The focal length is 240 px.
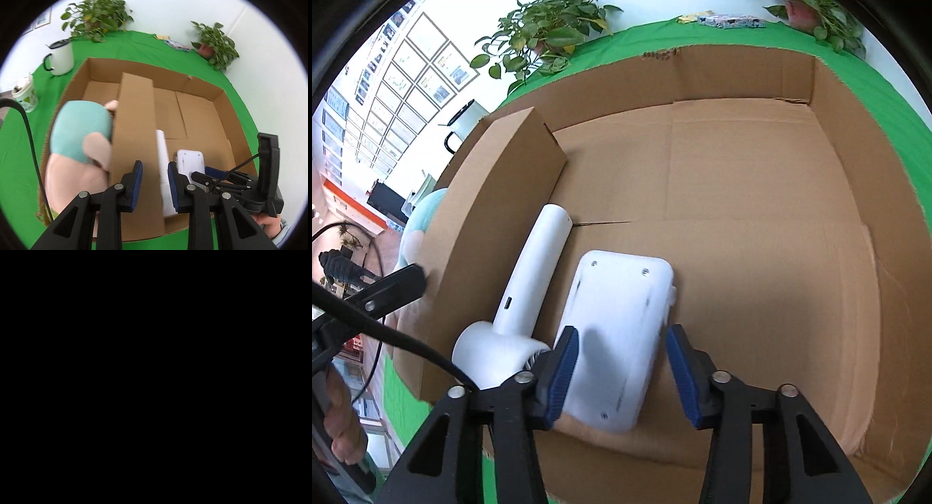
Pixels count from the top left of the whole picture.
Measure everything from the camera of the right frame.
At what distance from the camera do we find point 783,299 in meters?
0.124

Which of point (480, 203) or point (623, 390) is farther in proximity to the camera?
point (480, 203)

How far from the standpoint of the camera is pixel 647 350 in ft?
0.392

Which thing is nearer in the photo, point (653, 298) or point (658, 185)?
point (653, 298)

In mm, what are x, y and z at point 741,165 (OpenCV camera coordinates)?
(100, -86, 167)

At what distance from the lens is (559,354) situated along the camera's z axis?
0.320 ft

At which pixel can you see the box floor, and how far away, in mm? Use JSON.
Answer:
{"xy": [777, 272], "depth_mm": 131}

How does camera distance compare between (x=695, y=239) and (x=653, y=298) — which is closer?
(x=653, y=298)

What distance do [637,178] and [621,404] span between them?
0.177 m

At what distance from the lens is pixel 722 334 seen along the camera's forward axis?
0.132 m

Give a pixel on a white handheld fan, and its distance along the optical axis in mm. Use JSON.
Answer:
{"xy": [529, 295], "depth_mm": 162}

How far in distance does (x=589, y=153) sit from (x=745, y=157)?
16.2 cm

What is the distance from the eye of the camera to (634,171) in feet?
0.672

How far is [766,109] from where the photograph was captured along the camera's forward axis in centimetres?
17.6

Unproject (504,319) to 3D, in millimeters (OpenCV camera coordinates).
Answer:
(-81, 34, 146)

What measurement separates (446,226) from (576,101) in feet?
0.709

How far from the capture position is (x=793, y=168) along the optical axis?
148 millimetres

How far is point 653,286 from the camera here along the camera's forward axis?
131 mm

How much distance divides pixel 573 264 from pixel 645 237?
0.203ft

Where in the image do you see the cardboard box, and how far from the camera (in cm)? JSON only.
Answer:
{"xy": [757, 233], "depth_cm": 14.5}
